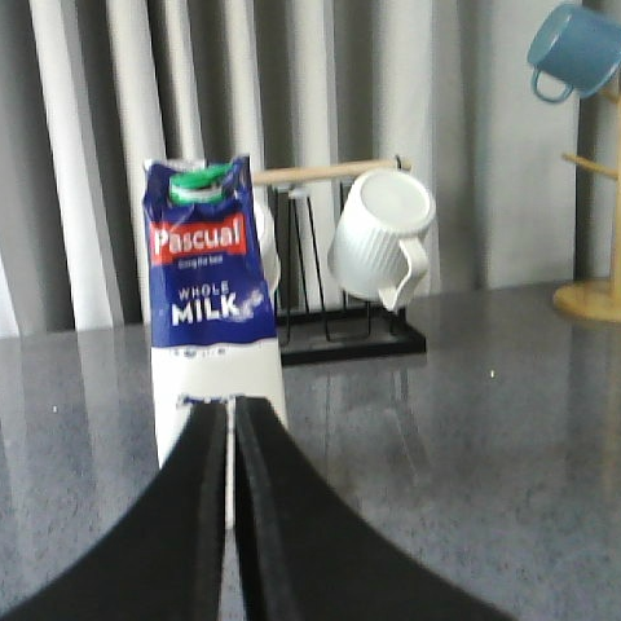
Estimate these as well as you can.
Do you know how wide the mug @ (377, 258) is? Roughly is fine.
0.08 m
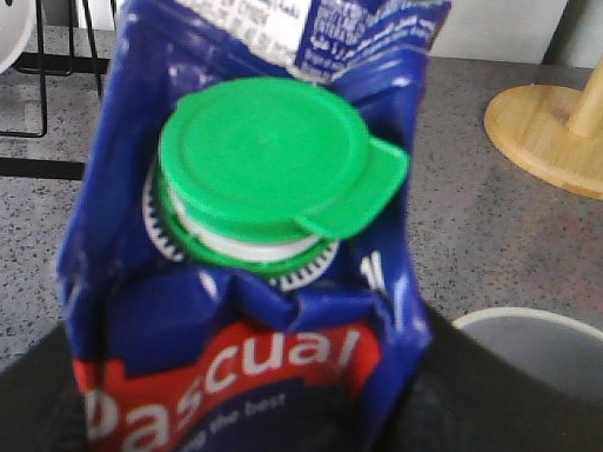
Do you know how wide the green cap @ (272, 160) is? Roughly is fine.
0.03 m
